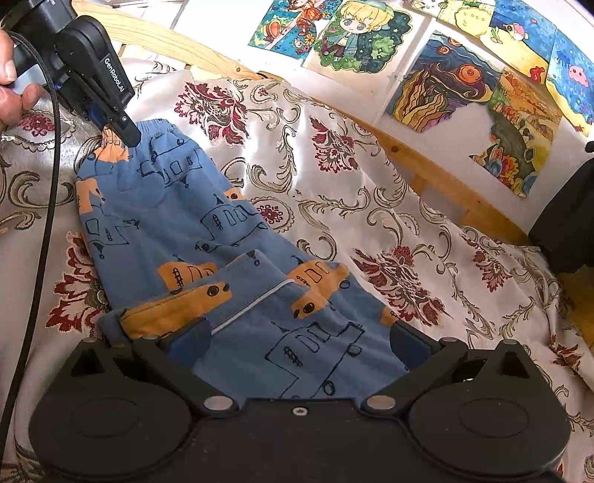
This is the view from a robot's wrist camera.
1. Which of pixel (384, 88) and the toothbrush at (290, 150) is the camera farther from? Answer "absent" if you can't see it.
absent
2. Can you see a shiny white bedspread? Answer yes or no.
yes
